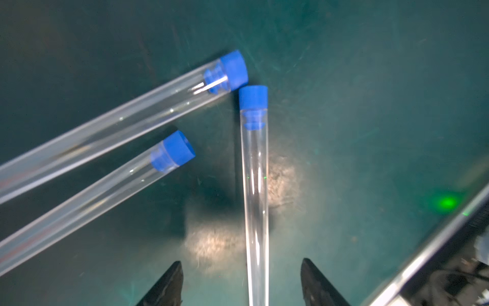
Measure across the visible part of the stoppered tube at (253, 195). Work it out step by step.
Physical size ≈ 1.6 cm
Endpoints: (244, 196), (267, 195)
Apparent size = √((267 - 244)² + (196 - 195)²) = 23 px
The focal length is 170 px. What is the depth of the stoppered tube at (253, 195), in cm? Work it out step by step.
Depth = focal length × physical size / apparent size = 170 × 1.6 / 23 = 11.8 cm
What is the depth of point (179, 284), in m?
0.085
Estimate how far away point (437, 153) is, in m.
0.135
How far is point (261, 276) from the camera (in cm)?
13.0
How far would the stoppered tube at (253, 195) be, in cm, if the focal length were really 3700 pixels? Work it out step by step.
Depth = focal length × physical size / apparent size = 3700 × 1.6 / 23 = 257.4 cm
